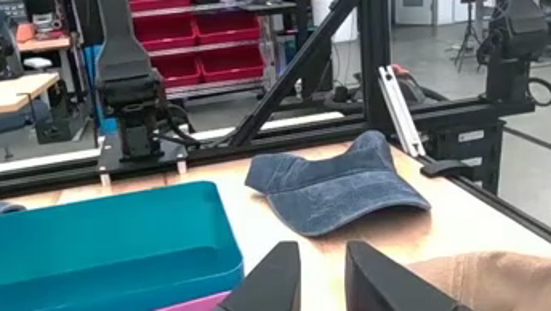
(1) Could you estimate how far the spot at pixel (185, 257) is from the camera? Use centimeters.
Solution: About 51.3 centimeters.
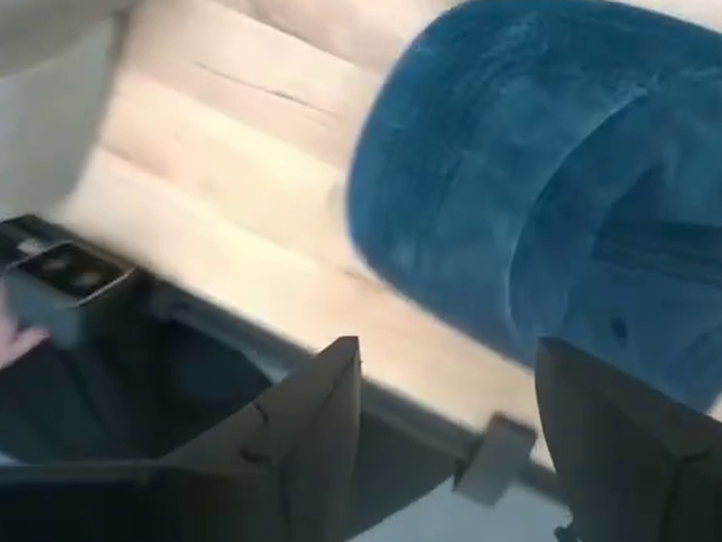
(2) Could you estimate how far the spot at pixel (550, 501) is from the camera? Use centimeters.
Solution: About 28.6 centimeters.
